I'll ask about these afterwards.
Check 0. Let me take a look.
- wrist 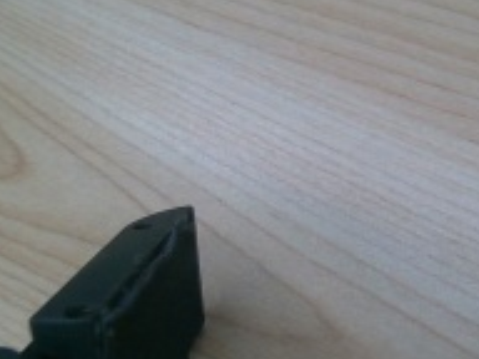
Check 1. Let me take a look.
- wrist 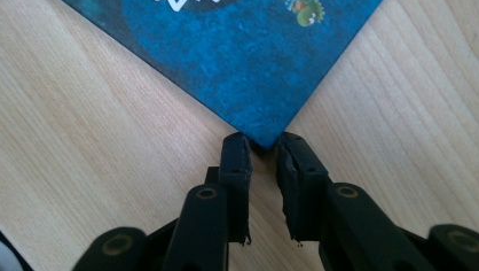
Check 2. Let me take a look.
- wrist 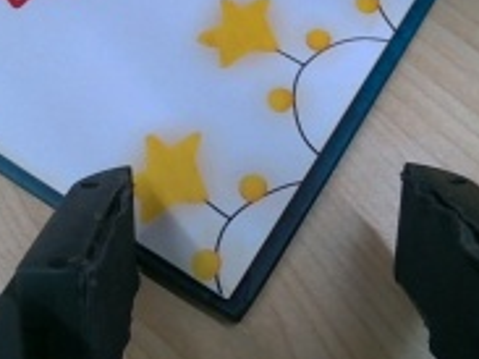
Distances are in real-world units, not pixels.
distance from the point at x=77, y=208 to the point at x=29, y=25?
Just about 7.0 centimeters.
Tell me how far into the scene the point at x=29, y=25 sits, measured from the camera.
Depth: 13.0 centimeters.
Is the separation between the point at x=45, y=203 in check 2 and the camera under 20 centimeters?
Yes
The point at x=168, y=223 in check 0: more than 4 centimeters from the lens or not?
Yes
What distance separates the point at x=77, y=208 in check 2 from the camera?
Looks like 8.0 centimeters.
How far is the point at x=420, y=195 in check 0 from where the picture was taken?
The point at x=420, y=195 in check 0 sits about 11.3 centimeters away.
